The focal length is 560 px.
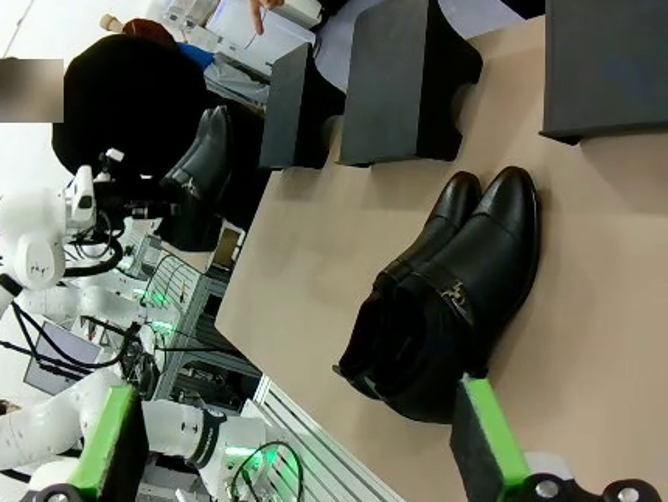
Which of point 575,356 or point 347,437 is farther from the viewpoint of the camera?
point 347,437

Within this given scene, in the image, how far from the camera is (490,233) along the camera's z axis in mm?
531

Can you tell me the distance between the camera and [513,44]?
675 mm

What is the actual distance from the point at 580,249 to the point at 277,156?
72.7 centimetres

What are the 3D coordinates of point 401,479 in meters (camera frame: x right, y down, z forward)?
(0.076, 0.246, 0.575)

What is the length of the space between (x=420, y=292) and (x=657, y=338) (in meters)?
0.219

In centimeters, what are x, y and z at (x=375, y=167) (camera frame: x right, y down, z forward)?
(6.6, -13.3, 88.7)

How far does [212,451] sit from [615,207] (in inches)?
36.64

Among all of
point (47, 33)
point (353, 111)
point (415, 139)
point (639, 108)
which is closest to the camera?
point (639, 108)

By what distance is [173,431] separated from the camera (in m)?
1.053

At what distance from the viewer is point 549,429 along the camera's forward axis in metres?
0.446

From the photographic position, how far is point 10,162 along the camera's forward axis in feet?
16.203

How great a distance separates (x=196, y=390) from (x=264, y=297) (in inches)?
72.25

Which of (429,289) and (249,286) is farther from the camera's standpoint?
(249,286)

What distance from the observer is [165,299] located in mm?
2519

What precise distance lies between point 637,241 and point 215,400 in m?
2.578

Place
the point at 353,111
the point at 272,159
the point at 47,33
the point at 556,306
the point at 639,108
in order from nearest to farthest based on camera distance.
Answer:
the point at 639,108 < the point at 556,306 < the point at 353,111 < the point at 272,159 < the point at 47,33

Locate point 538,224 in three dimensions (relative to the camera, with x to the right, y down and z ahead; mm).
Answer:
(202, -25, 532)

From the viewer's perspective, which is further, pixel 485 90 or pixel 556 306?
pixel 485 90

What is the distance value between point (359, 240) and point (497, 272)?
35.6cm

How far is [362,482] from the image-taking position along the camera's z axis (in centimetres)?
84.7

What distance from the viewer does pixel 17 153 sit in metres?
4.957

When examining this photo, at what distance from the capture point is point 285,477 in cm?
104.5
